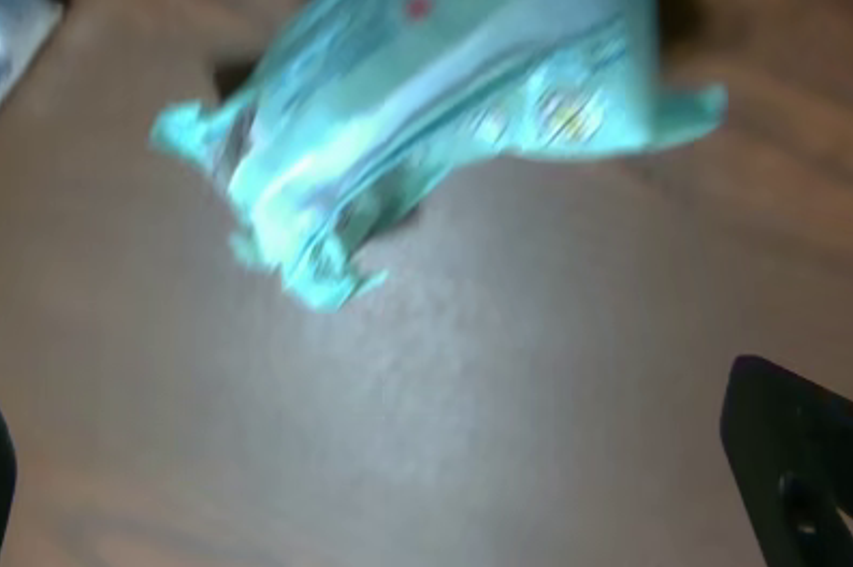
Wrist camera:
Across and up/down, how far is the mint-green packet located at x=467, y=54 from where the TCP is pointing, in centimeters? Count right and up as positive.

(2.3, 3.8)

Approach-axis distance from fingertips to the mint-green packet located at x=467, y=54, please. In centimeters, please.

6.0

